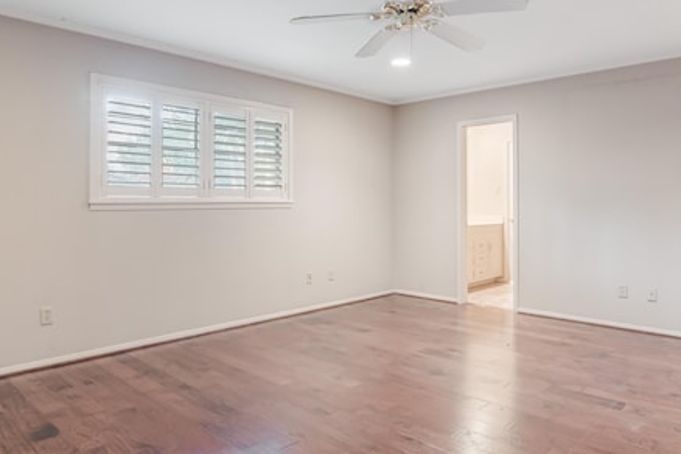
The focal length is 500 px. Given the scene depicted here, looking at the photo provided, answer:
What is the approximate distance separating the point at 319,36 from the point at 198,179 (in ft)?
5.57

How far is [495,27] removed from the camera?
11.9 ft

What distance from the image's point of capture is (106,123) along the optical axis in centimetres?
398

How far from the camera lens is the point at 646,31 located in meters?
3.68

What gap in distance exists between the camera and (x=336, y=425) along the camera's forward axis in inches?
108

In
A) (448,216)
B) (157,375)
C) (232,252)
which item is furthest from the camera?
(448,216)

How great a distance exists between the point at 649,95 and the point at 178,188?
436 centimetres

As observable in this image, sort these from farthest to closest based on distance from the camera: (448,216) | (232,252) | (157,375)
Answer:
(448,216) > (232,252) > (157,375)

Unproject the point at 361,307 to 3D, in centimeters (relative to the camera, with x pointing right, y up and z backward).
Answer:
(25, -93, -583)

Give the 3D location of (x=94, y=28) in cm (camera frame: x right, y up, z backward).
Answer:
(-188, 152, -381)

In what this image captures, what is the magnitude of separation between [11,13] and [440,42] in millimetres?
3129

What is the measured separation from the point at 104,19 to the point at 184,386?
2.67 metres

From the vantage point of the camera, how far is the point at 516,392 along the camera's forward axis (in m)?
3.14

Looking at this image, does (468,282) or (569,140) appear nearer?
(569,140)

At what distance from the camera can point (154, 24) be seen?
372 centimetres

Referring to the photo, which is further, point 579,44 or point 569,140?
point 569,140

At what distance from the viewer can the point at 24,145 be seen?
11.8ft

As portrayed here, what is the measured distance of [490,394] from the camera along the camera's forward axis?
3.12 meters

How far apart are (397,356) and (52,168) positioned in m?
2.96

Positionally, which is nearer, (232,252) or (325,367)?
(325,367)

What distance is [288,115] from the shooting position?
5272 millimetres

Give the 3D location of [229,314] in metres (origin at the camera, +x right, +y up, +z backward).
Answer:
(-1.06, -0.84, -4.86)

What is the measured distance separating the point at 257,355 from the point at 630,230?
359cm
